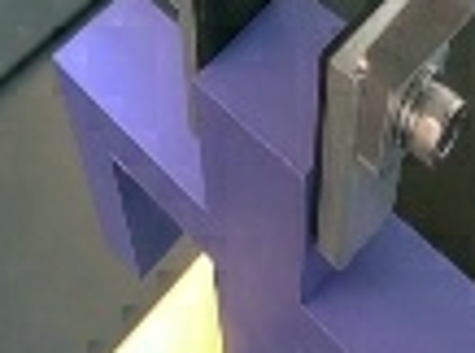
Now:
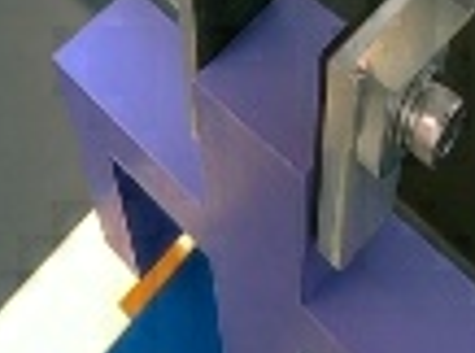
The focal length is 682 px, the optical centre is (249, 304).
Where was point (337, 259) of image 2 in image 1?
moved
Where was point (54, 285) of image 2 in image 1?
[174, 315]
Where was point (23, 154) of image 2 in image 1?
hidden
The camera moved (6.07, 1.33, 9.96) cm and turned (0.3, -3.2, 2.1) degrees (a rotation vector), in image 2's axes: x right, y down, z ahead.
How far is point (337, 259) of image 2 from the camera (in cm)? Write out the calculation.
Match in image 1: it moved, so can't triangulate
Depth ~ 14.3 cm
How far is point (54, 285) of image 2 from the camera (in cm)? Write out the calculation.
Match in image 1: (174, 315)
Lens distortion: small
Without the rotation = (174, 315) rotated by (-0.3, 3.2, -2.1) degrees = (213, 321)
Shift in x = 213 - 54 = 159 px
Pixels from centre = 213 - 249 = -36 px
Depth = (focal length * move right - pixels from centre * move ahead) / shift = (682 * 6.07 - (-36) * 9.96) / 159 = (4139.74 - (-358.56)) / 159 = 4498.3 / 159 = 28.3 cm
